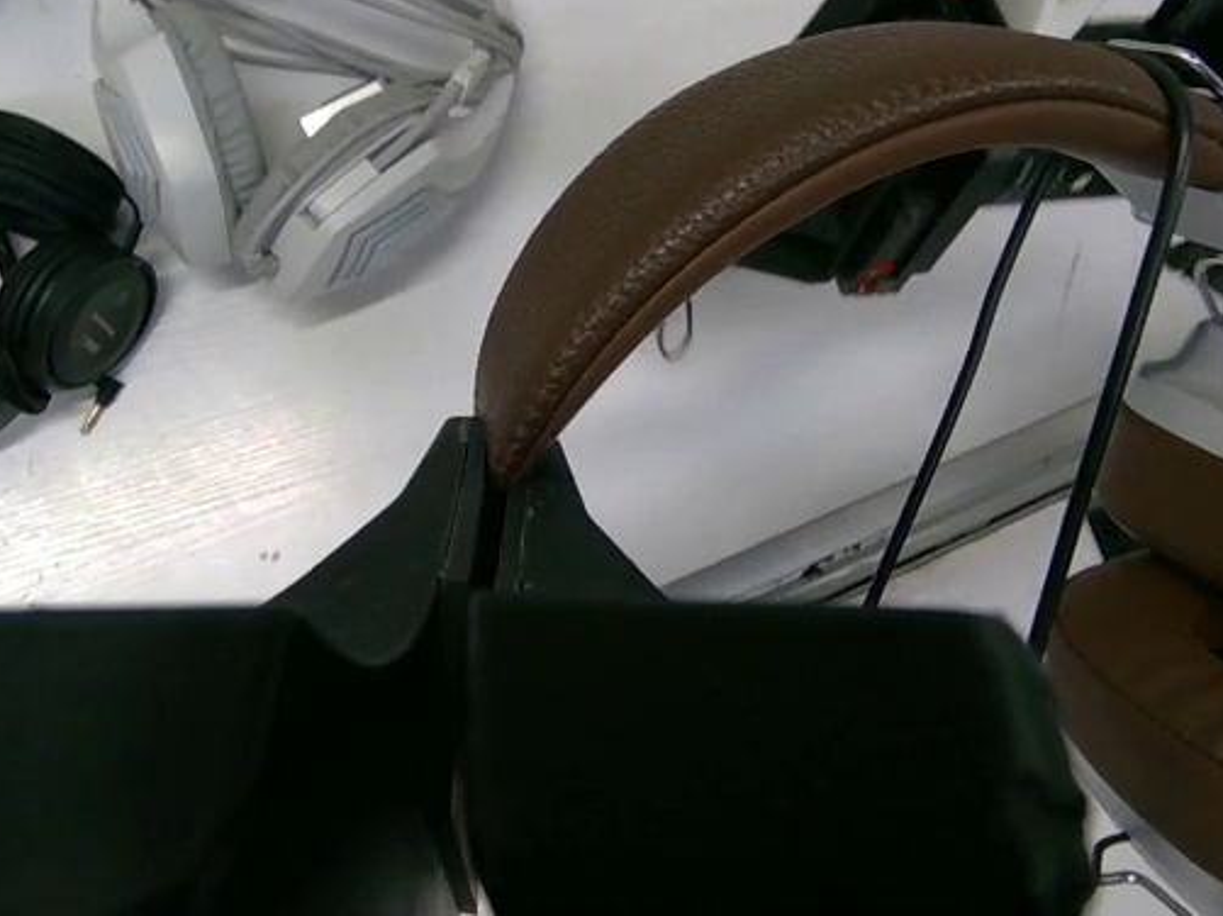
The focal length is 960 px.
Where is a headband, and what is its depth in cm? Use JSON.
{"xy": [790, 147], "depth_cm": 10.5}
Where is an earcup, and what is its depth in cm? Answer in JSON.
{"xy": [1204, 671], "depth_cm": 16.2}
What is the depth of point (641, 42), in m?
0.535
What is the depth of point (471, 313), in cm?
48.6
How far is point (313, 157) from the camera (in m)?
0.384
